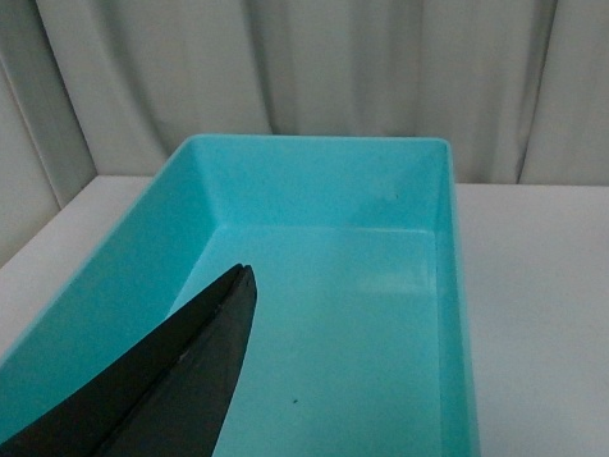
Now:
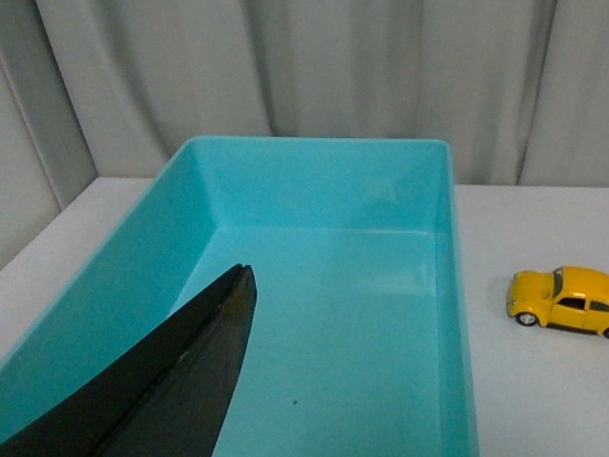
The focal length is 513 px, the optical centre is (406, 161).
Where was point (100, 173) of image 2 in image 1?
[99, 171]
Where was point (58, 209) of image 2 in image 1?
[57, 207]
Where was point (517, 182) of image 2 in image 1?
[518, 181]
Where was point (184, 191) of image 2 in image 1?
[184, 189]
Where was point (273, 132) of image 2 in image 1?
[272, 130]
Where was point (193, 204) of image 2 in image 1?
[193, 202]
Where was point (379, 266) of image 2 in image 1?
[379, 265]
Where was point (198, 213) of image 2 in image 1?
[198, 211]
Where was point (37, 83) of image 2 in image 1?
[36, 81]
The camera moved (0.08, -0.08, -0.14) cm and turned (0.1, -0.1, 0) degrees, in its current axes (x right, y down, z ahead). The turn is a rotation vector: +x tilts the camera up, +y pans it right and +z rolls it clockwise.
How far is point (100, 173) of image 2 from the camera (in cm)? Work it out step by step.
Same point in image 1: (99, 171)
Lens distortion: small
With the camera's turn undone = (99, 171) rotated by (-0.1, 0.1, 0) degrees = (100, 172)
Shift in y = 172 - 173 = -1 px, too small to triangulate
Depth by eye ≈ 58.6 cm
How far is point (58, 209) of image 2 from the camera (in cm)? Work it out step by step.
Same point in image 1: (57, 207)
Lens distortion: small
With the camera's turn undone = (57, 207) rotated by (-0.1, 0.1, 0) degrees = (58, 208)
Shift in y = 208 - 209 = -1 px, too small to triangulate
Depth by eye ≈ 53.0 cm
